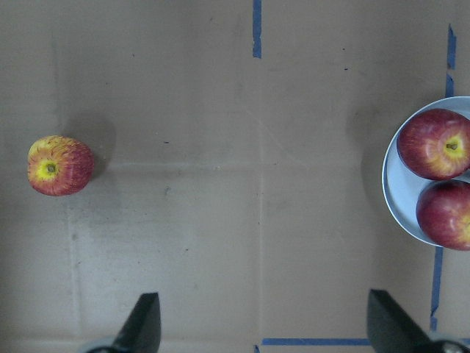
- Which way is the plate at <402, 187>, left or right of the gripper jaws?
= right
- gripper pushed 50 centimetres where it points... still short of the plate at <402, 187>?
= No.
